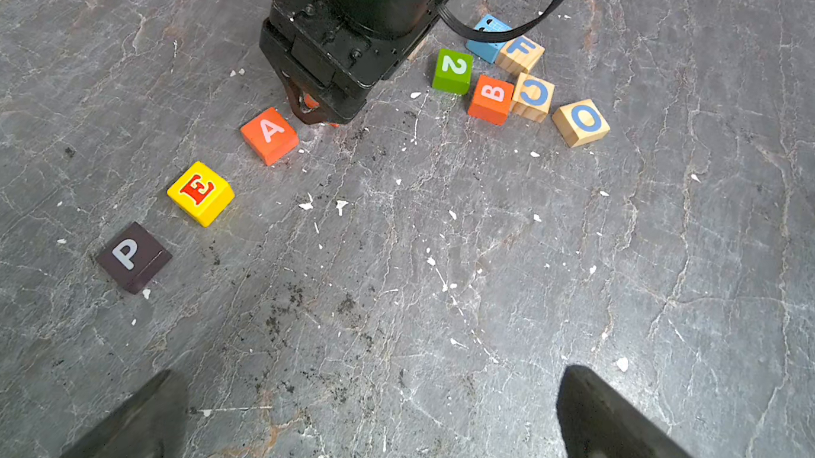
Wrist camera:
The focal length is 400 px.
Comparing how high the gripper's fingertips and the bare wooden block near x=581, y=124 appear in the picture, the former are lower.
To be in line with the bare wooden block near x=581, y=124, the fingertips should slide 16.4 cm to the right.
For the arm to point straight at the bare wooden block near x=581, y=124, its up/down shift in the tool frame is 2.2 cm down.
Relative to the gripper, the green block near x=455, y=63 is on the right.
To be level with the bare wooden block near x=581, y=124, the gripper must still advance 23.2 cm.
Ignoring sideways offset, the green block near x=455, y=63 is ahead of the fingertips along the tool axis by 27.0 cm.
